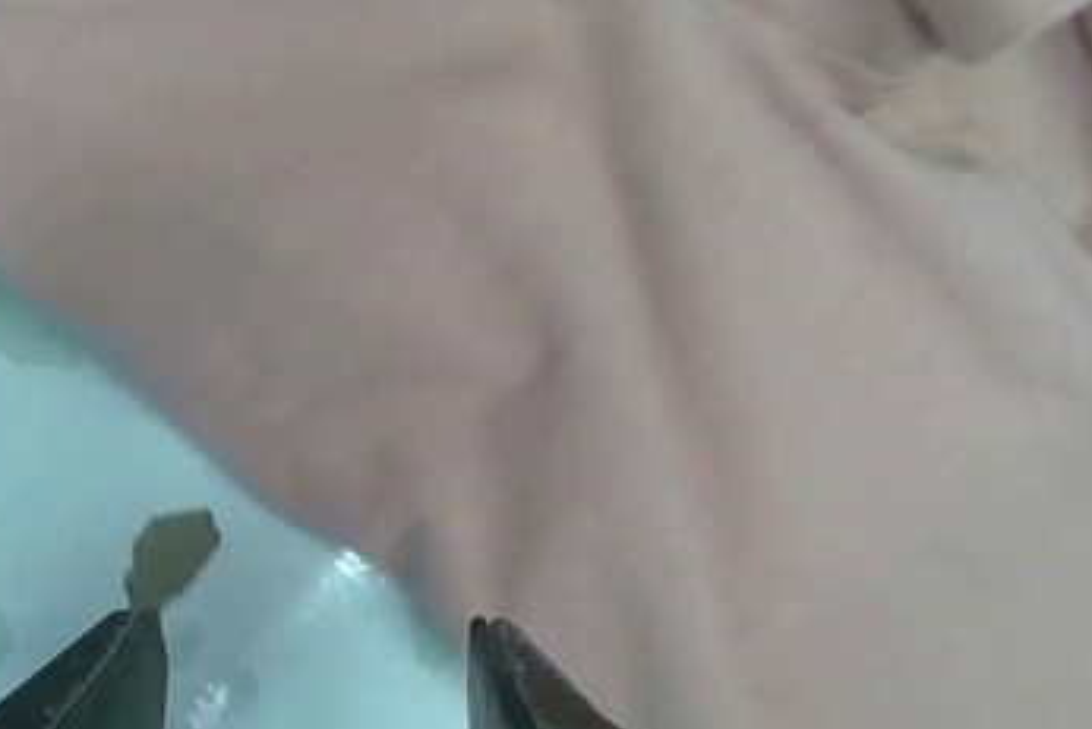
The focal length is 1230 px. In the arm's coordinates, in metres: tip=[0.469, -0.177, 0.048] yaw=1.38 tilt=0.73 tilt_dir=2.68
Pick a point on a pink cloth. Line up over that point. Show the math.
Pink cloth: at (721, 156)
Where the gripper would land: (268, 571)
Offset right in the picture ≈ 0.074 m
Offset up in the picture ≈ 0.062 m
Picture right, in the arm's axes = (cos(yaw), sin(yaw)) = (cos(1.38), sin(1.38)) = (0.190, 0.982)
Picture up, in the arm's axes = (-sin(yaw), cos(yaw)) = (-0.982, 0.190)
Move = offset right × picture right + offset up × picture up = 0.074 × (0.190, 0.982) + 0.062 × (-0.982, 0.190) = (-0.047, 0.084) m
New position = tip + move = (0.469, -0.177) + (-0.047, 0.084) = (0.422, -0.093) m
Distance to move = √((-0.047)² + 0.084²) = 0.096 m
Lined up before moving (within 0.02 m)? 0.096 ≥ 0.02, so no
